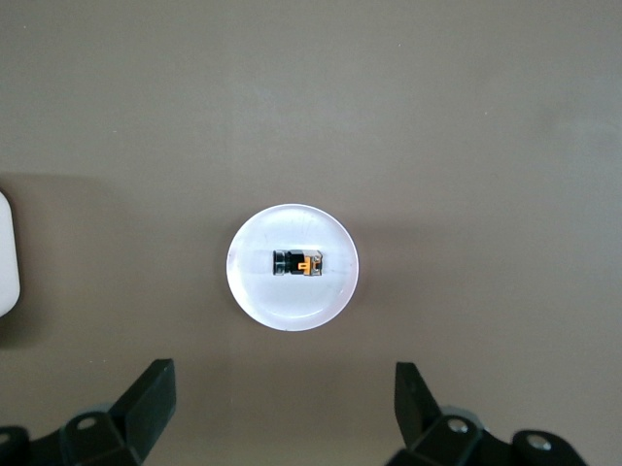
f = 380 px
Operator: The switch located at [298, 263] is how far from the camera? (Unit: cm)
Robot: 54.1 cm
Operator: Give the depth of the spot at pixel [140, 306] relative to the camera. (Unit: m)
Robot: 0.550 m
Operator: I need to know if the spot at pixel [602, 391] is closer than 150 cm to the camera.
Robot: yes
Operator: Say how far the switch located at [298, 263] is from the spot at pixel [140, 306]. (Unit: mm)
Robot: 242 mm
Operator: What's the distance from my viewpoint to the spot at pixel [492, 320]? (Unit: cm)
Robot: 56.7 cm
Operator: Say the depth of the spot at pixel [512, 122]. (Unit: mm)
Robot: 526 mm
